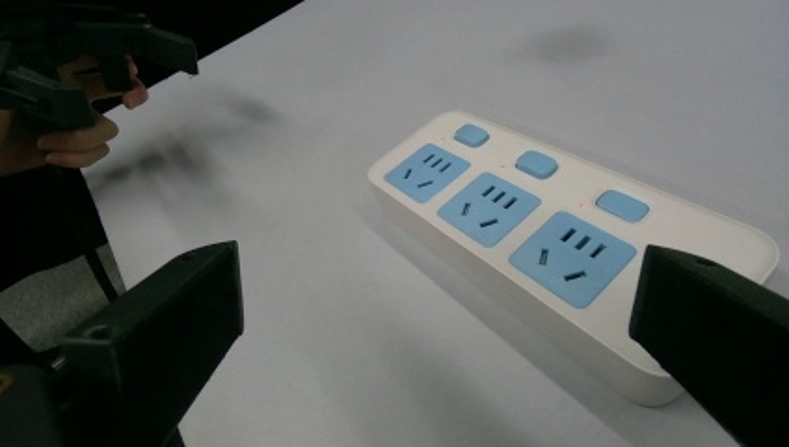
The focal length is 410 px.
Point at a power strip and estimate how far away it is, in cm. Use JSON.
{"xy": [559, 231], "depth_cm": 16.1}
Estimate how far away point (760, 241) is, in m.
0.137
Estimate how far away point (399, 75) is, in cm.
34.5
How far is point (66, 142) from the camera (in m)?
0.301
